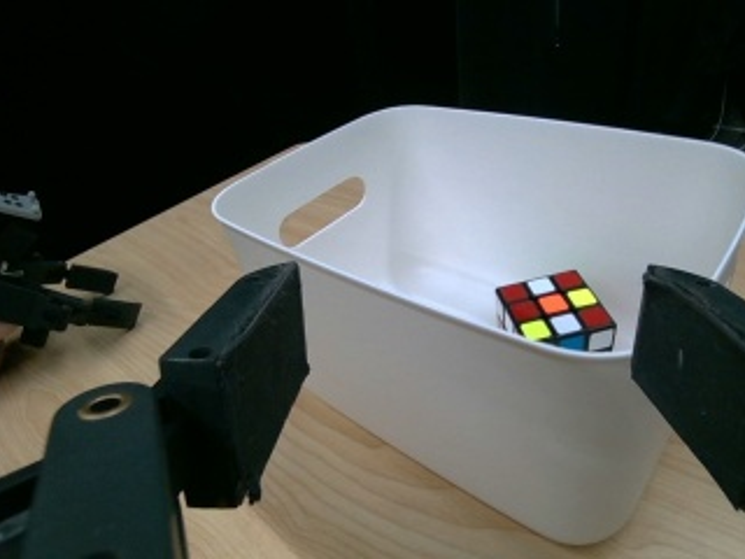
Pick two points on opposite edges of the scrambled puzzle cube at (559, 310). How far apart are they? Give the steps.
True size ≈ 6.4 cm
Opposite edges: (499, 310), (606, 310)
Size in pixels = 606 − 499 = 107 px
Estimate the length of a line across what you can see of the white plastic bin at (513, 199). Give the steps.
True size ≈ 22.1 cm
Opposite edges: (394, 444), (517, 117)
Size in pixels = √((517 − 394)² + (444 − 117)²) = 349 px
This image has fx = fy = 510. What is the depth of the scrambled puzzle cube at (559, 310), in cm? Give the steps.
Distance = focal length × true size / size in pixels = 510 × 6.4 / 107 = 30.5 cm
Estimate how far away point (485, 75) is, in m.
1.60
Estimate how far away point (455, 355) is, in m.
0.20
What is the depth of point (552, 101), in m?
1.69
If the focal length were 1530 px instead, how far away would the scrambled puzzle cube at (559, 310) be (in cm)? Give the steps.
Distance = focal length × true size / size in pixels = 1530 × 6.4 / 107 = 91.5 cm
